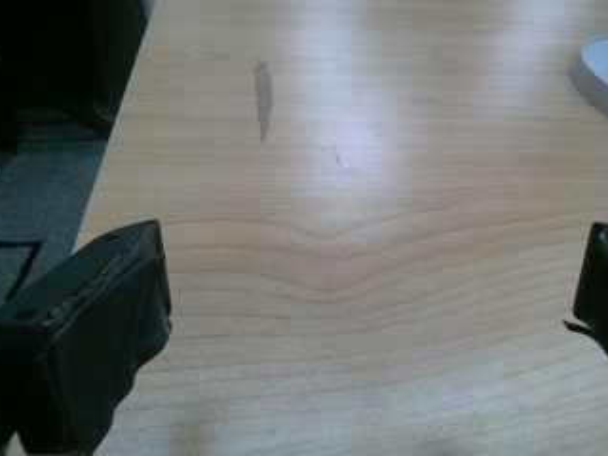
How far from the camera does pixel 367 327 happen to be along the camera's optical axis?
0.14m

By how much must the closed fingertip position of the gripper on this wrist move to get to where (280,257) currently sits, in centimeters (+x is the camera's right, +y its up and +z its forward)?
(-2.5, -0.3, 4.1)

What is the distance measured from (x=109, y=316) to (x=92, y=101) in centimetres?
145.1

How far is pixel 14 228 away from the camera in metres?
1.17

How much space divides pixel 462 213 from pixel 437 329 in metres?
0.06

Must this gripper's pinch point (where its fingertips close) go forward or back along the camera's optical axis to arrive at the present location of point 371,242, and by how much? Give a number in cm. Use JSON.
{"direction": "forward", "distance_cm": 4.9}

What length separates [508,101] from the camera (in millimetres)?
254

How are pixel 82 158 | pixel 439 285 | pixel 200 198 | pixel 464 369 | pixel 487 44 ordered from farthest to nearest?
pixel 82 158 > pixel 487 44 > pixel 200 198 > pixel 439 285 > pixel 464 369

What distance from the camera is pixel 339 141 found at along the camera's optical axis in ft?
0.69

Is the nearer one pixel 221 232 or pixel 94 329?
pixel 94 329

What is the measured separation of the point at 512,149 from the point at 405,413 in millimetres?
161

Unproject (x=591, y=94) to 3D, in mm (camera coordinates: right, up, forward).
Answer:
(192, 89, 262)

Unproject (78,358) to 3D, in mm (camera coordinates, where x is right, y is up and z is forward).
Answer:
(-32, -19, 61)

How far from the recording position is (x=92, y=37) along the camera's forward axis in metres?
1.16

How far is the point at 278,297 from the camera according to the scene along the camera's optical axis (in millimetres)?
142

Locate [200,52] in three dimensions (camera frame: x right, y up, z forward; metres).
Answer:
(-0.066, 0.112, 0.267)

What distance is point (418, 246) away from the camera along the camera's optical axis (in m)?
0.16

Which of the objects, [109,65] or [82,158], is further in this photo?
[82,158]

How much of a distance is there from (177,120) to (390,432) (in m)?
0.17

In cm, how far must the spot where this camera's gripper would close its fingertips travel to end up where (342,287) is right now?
3.6

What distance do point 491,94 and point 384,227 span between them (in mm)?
153

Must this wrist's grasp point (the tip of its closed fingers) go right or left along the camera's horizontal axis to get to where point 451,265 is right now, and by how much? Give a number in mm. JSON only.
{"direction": "right", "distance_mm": 40}

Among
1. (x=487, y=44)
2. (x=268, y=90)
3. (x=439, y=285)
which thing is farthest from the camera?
(x=487, y=44)

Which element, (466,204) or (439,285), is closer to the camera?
(439,285)

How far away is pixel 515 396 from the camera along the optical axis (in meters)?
0.12

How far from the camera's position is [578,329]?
13.3cm

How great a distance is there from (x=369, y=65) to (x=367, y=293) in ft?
0.60
